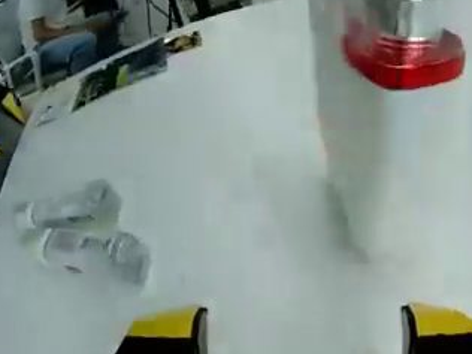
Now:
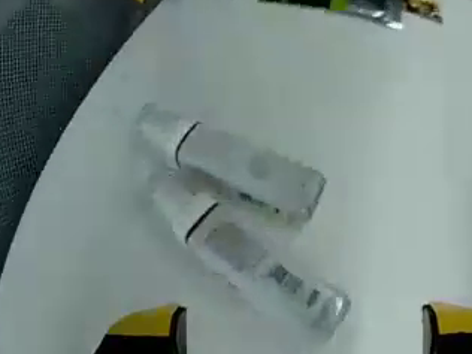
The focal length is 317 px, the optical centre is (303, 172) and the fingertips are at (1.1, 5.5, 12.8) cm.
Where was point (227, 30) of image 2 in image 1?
[58, 142]
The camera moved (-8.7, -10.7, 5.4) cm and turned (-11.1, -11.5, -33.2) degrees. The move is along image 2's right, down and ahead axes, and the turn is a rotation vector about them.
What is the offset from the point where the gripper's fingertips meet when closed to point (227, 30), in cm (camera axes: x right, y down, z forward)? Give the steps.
Match in image 1: (58, 142)
Lens distortion: too large to triangulate
Depth by eye ≈ 27.3 cm
Right of the camera ≈ -7.2 cm
Down from the camera ≈ -13.5 cm
Offset = (right, down, depth) − fingertips = (-7.2, -13.5, 27.3) − (1.1, 5.5, 12.8) = (-8.3, -19.0, 14.5) cm
Between the fingers? no
